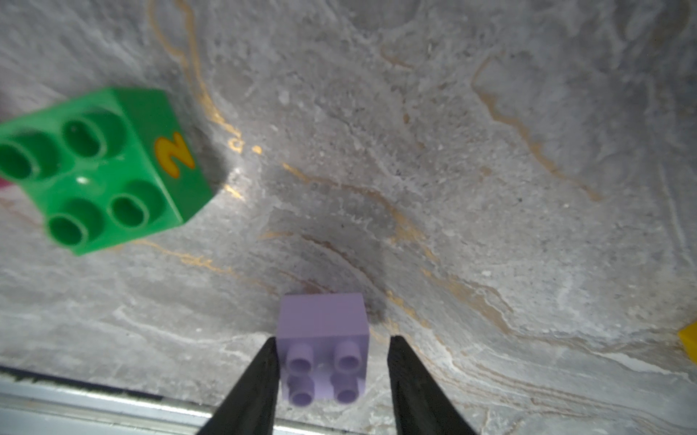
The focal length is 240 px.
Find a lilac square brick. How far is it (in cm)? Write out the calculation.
Pixel: (323, 332)
Endpoints: (277, 351), (367, 348)
Size in the image = √((367 − 277)² + (351 − 348)²) = 90 px
Physical size ≈ 3.0 cm
Depth = focal length × physical size / size in the image = 240 × 3.0 / 90 = 8.0 cm
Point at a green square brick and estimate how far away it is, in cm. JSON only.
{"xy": [98, 156], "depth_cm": 5.5}
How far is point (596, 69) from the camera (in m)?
0.076
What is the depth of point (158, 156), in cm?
6.2
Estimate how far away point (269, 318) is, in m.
0.100
